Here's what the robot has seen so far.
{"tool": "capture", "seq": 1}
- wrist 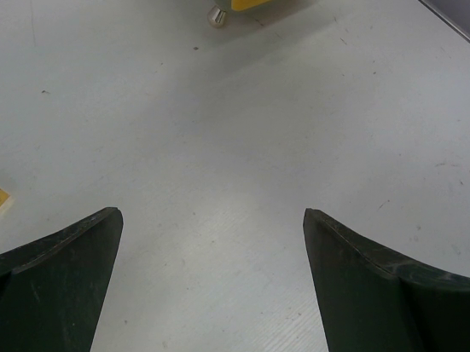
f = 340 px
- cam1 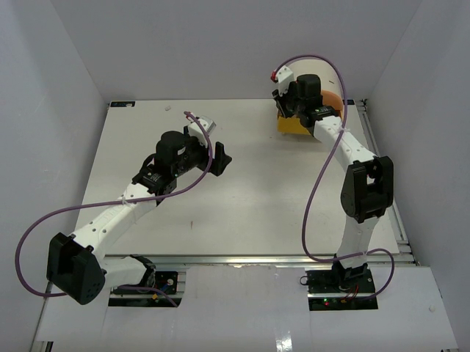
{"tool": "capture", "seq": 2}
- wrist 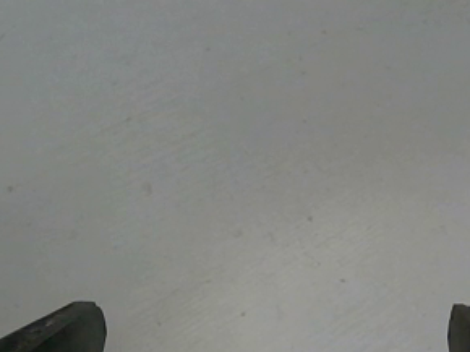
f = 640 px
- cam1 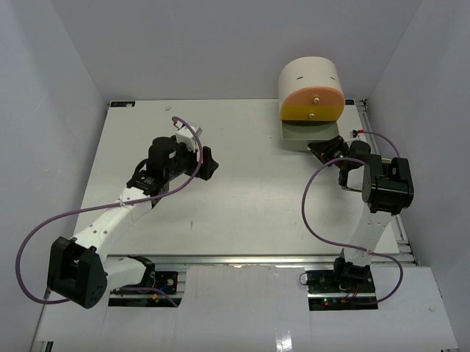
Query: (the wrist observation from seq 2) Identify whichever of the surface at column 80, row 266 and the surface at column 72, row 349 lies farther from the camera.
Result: The surface at column 80, row 266
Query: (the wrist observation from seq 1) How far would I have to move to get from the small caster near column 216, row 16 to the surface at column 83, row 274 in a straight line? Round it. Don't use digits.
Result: Forty-six centimetres
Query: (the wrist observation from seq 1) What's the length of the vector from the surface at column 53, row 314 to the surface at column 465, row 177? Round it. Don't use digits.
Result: Fifty-two centimetres
